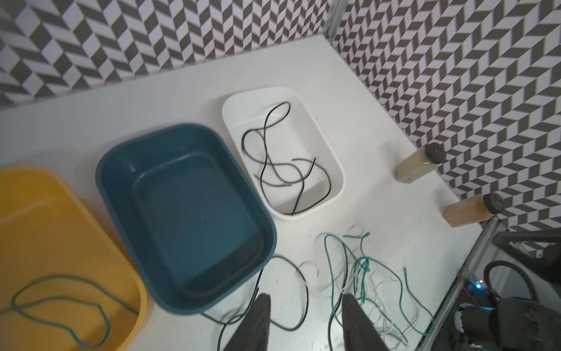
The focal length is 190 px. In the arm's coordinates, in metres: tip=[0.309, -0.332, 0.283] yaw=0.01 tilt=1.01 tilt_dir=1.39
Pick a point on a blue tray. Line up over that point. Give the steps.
Blue tray: at (190, 215)
Spot straight below the gripper: (252, 308)
Error right in the picture ≈ -0.117 m
Error up in the picture ≈ 0.126 m
Picture right, in the arm's axes = (cos(yaw), sin(yaw)) = (cos(0.01), sin(0.01)) = (1.000, 0.010)
Picture up, in the arm's axes = (-sin(yaw), cos(yaw)) = (-0.010, 1.000)
Move = error right × picture right + error up × picture up = -0.117 × (1.000, 0.010) + 0.126 × (-0.010, 1.000) = (-0.118, 0.125) m
Goal = tip + move = (0.309, -0.332) + (-0.118, 0.125) = (0.191, -0.207) m
Length of the move = √((-0.118)² + 0.125²) = 0.172 m
Already lined up (within 0.02 m)? 0.172 ≥ 0.02, so no
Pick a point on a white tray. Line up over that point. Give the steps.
White tray: at (294, 138)
Spot straight below the gripper: (252, 308)
Error right in the picture ≈ 0.058 m
Error up in the picture ≈ 0.314 m
Picture right, in the arm's axes = (cos(yaw), sin(yaw)) = (cos(0.01), sin(0.01)) = (1.000, 0.010)
Picture up, in the arm's axes = (-sin(yaw), cos(yaw)) = (-0.010, 1.000)
Move = error right × picture right + error up × picture up = 0.058 × (1.000, 0.010) + 0.314 × (-0.010, 1.000) = (0.055, 0.315) m
Goal = tip + move = (0.309, -0.332) + (0.055, 0.315) = (0.364, -0.017) m
Length of the move = √(0.055² + 0.315²) = 0.320 m
Already lined up (within 0.02 m)? 0.320 ≥ 0.02, so no
